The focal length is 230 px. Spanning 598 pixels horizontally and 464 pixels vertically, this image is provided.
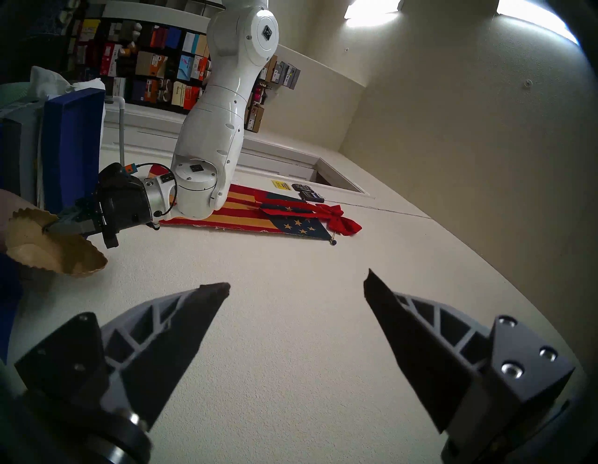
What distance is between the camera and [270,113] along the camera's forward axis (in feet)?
7.875

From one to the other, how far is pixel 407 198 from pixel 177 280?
2.086 metres

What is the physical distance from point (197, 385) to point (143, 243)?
0.400 metres

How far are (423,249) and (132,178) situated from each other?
1325 millimetres

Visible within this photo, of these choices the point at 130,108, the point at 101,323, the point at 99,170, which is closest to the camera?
the point at 101,323

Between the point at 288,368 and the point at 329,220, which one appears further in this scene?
the point at 329,220

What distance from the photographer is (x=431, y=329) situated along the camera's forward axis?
0.230 ft

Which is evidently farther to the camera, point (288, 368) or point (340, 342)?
point (340, 342)

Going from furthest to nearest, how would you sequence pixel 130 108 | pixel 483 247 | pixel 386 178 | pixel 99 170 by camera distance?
pixel 386 178 > pixel 130 108 > pixel 483 247 > pixel 99 170

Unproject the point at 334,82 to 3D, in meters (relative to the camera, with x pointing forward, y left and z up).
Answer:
(2.435, -0.437, 1.630)

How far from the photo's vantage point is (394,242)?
1158 mm

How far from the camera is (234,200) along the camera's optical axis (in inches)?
36.73

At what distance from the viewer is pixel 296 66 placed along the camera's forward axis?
7.189 feet

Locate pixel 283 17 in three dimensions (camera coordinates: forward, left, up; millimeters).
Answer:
(3400, 216, 3627)

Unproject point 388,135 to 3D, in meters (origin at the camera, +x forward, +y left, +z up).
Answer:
(2.292, -0.968, 0.962)

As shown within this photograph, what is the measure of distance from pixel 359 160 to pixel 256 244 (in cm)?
230.6

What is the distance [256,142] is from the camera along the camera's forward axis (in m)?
2.058

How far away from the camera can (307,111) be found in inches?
99.86

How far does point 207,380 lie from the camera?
1.194 ft

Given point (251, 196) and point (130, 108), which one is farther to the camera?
point (130, 108)

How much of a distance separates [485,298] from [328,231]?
0.858 meters

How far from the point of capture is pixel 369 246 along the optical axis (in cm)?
102.7

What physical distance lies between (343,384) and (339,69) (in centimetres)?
374.3
